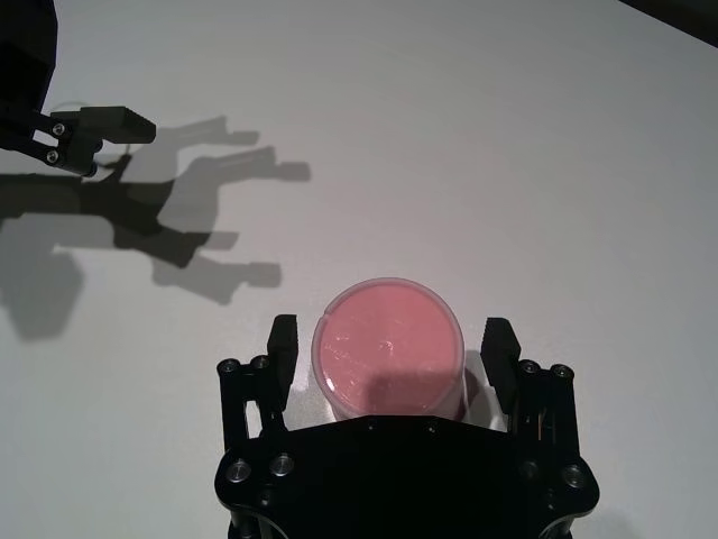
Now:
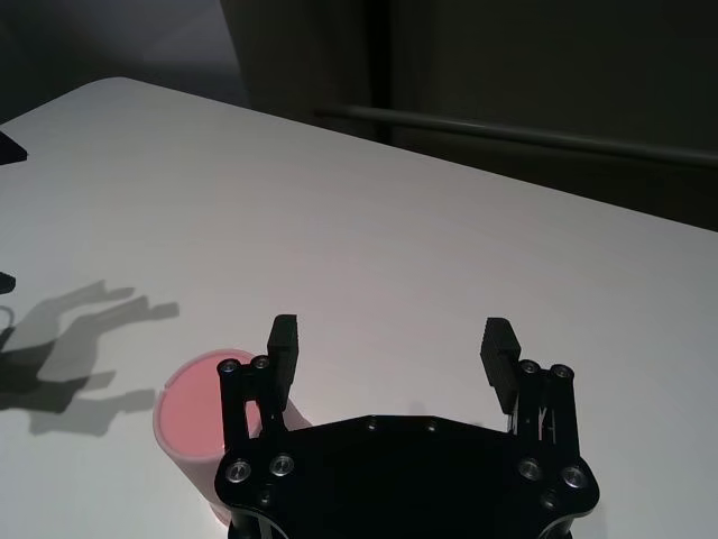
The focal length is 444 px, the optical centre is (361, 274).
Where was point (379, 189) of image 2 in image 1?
[578, 57]
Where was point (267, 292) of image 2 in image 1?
[417, 174]
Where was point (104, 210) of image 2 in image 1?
[225, 22]
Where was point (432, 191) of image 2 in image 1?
[653, 74]
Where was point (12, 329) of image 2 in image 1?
[129, 157]
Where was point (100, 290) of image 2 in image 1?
[221, 129]
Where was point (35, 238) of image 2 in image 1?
[148, 45]
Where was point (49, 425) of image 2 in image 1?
[171, 278]
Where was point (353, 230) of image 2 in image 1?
[535, 112]
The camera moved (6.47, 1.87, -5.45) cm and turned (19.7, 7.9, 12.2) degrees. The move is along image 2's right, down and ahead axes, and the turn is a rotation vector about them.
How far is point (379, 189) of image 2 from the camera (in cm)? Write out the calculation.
Match in image 1: (578, 57)
Lens distortion: small
Corrected for the turn = (578, 57) rotated by (-19.7, -7.9, -12.2) degrees = (461, 202)
Shift in x = 461 − 379 = 82 px
Pixels from centre = 461 − 361 = 100 px
Depth = (focal length × move right − pixels from centre × move ahead) ÷ shift = (444 × 6.47 − 100 × (-5.45)) ÷ 82 = (2872.68 − (-545)) ÷ 82 = 3417.68 ÷ 82 = 41.7 cm
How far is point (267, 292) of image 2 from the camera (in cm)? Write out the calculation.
Match in image 1: (417, 174)
Lens distortion: small
Corrected for the turn = (417, 174) rotated by (-19.7, -7.9, -12.2) degrees = (349, 325)
Shift in x = 349 − 267 = 82 px
Pixels from centre = 349 − 361 = -12 px
Depth = (focal length × move right − pixels from centre × move ahead) ÷ shift = (444 × 6.47 − (-12) × (-5.45)) ÷ 82 = (2872.68 − 65.4) ÷ 82 = 2807.28 ÷ 82 = 34.2 cm
